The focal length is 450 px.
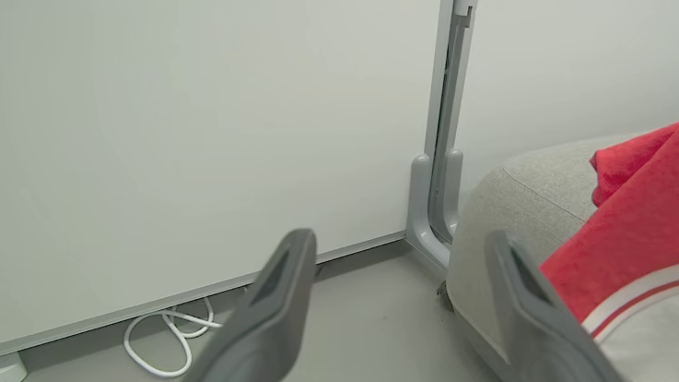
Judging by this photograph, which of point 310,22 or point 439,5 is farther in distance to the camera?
point 439,5

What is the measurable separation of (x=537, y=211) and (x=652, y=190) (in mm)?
279

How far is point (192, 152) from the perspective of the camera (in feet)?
2.173

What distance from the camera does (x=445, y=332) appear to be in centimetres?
75.7

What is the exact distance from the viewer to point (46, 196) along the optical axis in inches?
24.04

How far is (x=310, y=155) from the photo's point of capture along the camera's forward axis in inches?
29.27

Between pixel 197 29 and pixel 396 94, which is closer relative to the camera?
pixel 197 29

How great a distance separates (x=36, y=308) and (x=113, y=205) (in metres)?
0.179

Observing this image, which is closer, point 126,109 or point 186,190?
point 126,109

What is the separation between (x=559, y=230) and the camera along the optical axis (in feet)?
1.503

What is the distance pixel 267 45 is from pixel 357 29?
0.137 m

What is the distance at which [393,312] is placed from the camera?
2.639 ft

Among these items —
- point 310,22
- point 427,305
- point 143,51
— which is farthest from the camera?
point 427,305

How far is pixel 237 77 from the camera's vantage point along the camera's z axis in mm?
645

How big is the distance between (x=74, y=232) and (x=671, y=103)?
4.578 feet

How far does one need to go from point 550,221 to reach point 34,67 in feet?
1.956

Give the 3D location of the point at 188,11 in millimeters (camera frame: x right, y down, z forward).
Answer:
(-180, -217, 588)

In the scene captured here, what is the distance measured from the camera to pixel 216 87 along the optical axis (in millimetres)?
639

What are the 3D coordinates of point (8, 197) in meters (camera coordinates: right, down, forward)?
(-0.390, 0.009, 0.594)

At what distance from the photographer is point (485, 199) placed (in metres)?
0.576

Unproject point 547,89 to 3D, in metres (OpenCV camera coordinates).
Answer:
(0.442, -0.217, 0.912)

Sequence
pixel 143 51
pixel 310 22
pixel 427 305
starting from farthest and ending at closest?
pixel 427 305
pixel 310 22
pixel 143 51

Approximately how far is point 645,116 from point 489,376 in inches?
34.97
